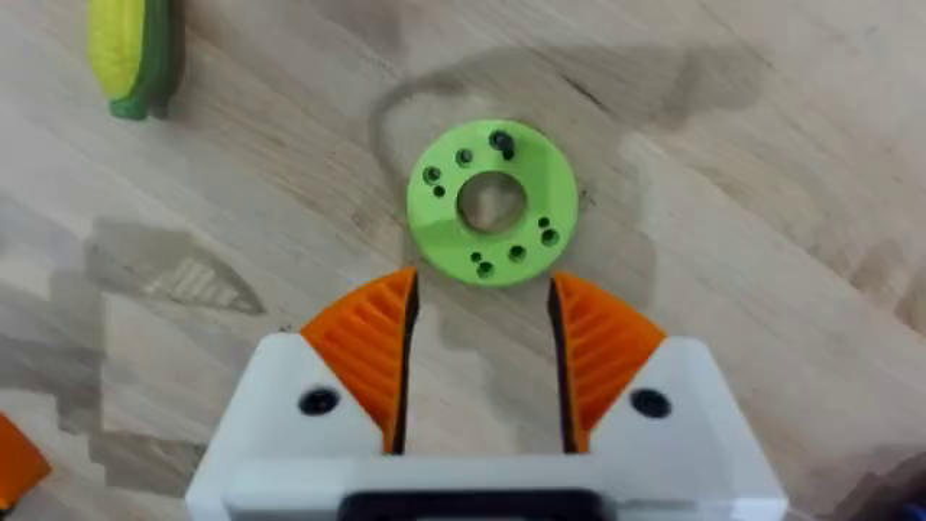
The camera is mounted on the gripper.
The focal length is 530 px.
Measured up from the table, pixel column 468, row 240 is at 1.9 cm.
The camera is 29.0 cm above the table.
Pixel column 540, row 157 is 1.9 cm above the table.
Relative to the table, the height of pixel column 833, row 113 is 0.0 cm.
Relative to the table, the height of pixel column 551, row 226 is 2.0 cm.
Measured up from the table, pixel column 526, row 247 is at 2.0 cm.
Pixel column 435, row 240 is 1.8 cm above the table.
